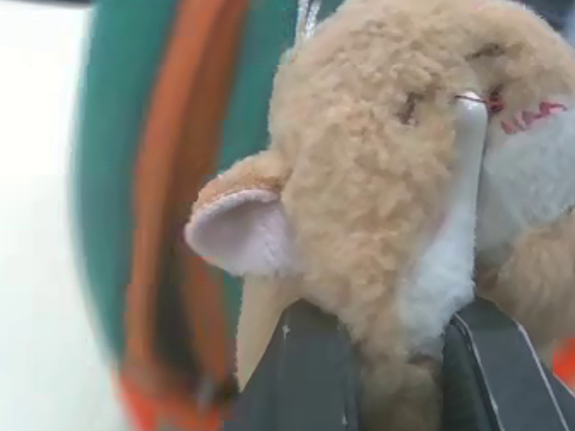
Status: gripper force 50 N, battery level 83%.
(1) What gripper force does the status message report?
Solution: 50 N
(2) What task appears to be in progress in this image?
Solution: Grasping a plush toy
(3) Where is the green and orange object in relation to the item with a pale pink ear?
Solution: Behind and beside it
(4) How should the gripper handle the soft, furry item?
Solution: Close the jaws gently and hold it by its soft body without pulling on the ear or stitching.
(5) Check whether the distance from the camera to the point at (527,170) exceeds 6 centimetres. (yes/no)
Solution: Yes
